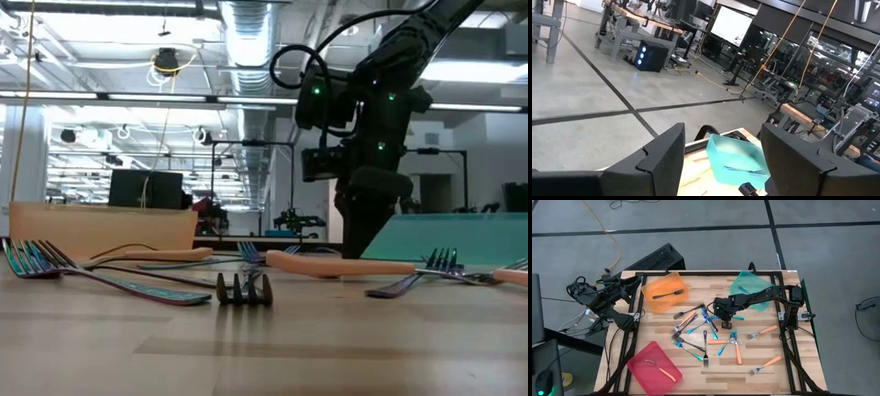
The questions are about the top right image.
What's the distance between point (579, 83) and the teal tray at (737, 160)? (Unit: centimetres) 223.0 cm
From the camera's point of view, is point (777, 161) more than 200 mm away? no
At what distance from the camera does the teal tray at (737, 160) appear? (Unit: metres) 0.767 m
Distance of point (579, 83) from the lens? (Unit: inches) 89.9 in
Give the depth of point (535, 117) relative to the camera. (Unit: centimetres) 159.2 cm
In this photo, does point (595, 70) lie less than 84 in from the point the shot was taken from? no
